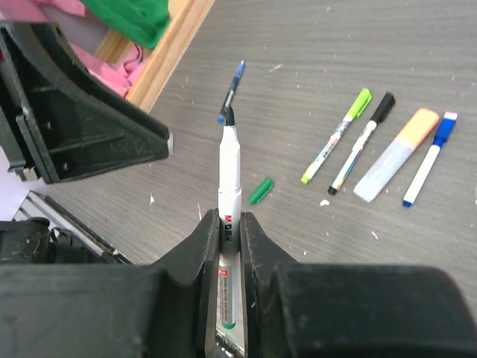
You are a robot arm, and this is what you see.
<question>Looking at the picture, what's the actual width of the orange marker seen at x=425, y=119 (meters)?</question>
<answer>0.02 metres.</answer>
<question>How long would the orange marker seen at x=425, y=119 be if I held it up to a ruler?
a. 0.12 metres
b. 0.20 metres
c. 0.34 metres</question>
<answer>a</answer>
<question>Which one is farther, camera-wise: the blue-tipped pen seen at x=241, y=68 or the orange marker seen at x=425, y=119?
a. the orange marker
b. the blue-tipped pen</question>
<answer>b</answer>
